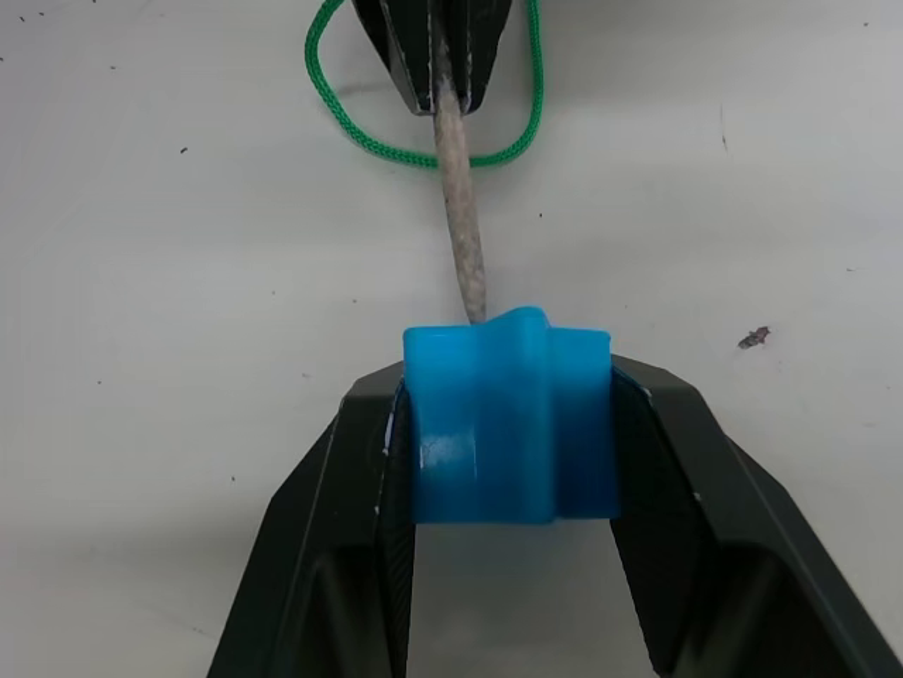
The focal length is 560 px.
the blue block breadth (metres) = 0.028
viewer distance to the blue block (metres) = 0.076
